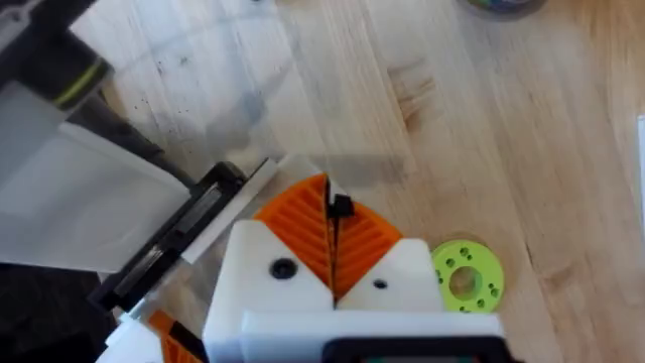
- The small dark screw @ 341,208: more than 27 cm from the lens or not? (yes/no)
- No
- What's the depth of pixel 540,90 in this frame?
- 41.3 cm
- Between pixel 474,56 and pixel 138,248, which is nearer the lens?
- Pixel 138,248
